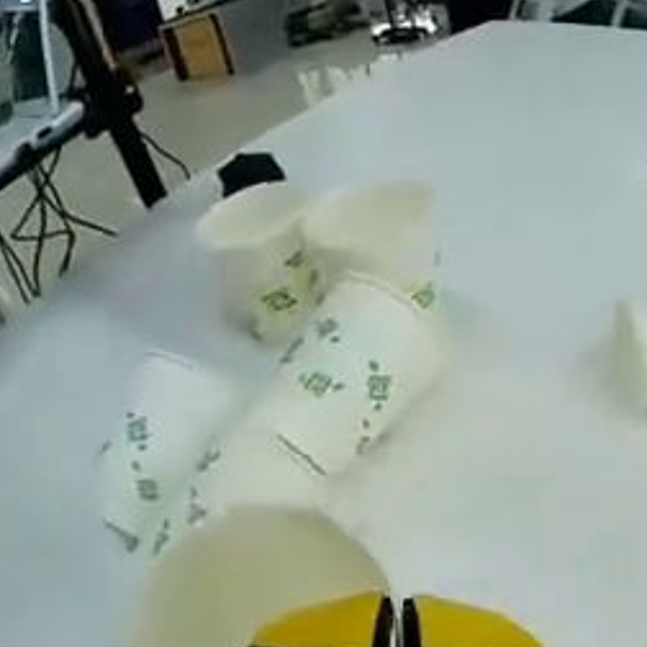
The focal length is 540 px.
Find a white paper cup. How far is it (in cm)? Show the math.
Position in the image: (365, 360)
Endpoints: (304, 334), (401, 415)
Apparent size = sqrt((401 - 304)^2 + (415 - 334)^2) = 126 px
Actual size: about 5.7 cm
Depth = focal length * actual size / apparent size = 540 * 5.7 / 126 = 24.4 cm
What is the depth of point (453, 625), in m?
0.09
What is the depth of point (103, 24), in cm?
474.7
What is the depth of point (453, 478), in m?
0.24
